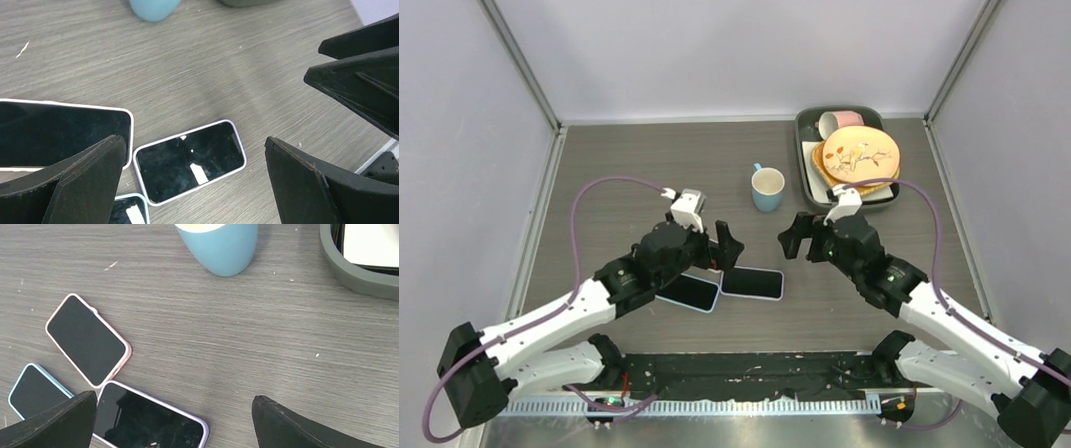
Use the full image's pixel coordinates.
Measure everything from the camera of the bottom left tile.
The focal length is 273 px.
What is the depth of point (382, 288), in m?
0.224
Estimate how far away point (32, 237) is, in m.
0.487
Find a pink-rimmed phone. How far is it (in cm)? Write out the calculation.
Pixel: (87, 339)
Opposite edges: (67, 359), (105, 322)
Apparent size = √((105 − 67)² + (359 − 322)²) = 53 px
Real size ≈ 7.6 cm
Distance from the camera = focal length × real size ÷ apparent size = 273 × 7.6 ÷ 53 = 39.1 cm
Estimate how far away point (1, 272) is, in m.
0.501
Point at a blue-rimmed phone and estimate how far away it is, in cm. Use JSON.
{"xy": [36, 391], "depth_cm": 39.3}
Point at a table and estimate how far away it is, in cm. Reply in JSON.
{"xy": [288, 342], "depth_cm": 29.2}
